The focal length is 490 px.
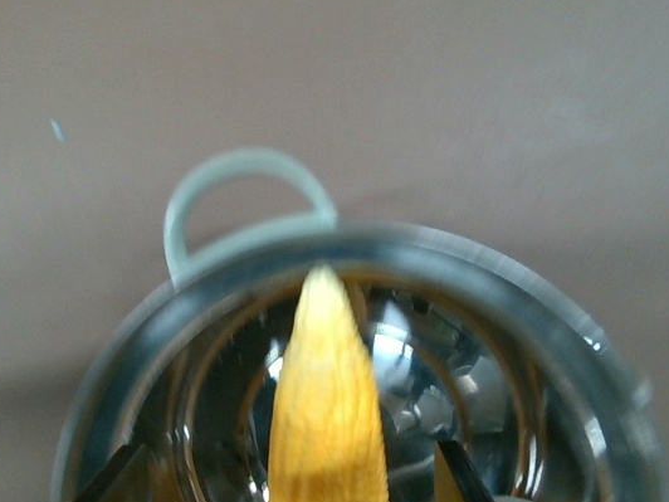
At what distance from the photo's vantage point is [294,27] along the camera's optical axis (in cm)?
31.4

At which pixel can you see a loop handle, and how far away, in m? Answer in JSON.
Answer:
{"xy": [245, 185], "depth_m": 0.316}

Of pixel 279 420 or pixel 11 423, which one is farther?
pixel 11 423

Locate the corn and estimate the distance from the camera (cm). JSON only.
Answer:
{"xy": [326, 434], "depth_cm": 17.5}

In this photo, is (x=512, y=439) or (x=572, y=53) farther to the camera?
(x=572, y=53)

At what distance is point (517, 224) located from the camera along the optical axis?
309mm

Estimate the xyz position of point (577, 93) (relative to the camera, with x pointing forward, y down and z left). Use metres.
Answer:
(0.307, -0.097, -0.151)

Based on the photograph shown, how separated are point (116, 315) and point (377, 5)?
26.2 cm

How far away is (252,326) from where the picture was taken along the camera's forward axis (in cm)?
21.3

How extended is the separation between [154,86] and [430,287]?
0.23 m

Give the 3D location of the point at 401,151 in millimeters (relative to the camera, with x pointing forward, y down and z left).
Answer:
(312, -63, -42)

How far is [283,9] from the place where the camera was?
314mm

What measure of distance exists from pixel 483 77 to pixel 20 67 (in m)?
0.30

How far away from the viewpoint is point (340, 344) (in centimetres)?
17.9

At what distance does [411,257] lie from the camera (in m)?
0.19

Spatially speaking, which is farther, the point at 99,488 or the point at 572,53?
the point at 572,53

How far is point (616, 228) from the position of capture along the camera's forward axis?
0.31 m

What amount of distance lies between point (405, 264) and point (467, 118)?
0.16 m

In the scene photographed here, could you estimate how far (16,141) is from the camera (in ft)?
1.05
